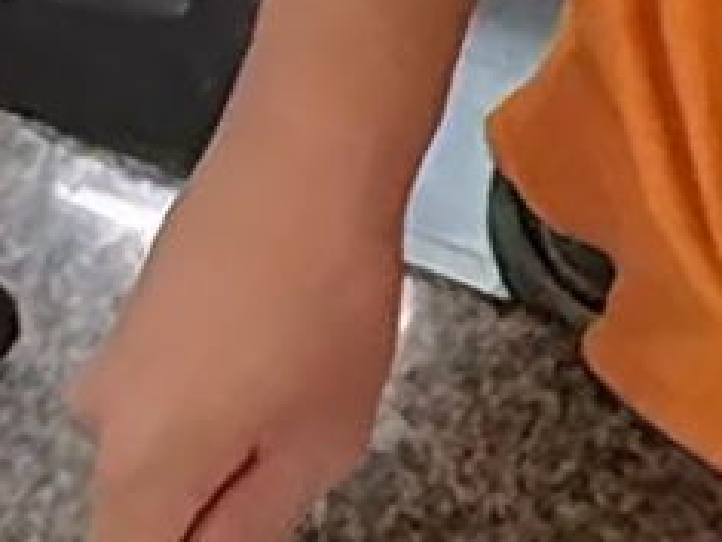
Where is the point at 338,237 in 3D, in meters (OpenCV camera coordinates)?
(-0.006, -0.008, 0.440)

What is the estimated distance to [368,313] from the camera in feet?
1.450

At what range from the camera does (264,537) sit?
1.492 ft

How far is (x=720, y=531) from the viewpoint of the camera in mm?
565

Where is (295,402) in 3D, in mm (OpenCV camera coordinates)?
(-16, 33, 437)

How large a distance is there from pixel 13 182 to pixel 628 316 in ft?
0.799

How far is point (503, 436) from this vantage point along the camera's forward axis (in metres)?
0.586

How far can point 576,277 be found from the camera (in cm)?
56.2

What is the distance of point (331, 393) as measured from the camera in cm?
44.0

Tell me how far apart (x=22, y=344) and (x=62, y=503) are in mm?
61

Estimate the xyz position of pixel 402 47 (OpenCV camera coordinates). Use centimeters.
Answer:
(1.1, -5.7, 44.5)

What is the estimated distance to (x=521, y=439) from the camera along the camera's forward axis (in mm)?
585

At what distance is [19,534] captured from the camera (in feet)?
1.907

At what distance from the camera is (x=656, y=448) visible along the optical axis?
0.580 m
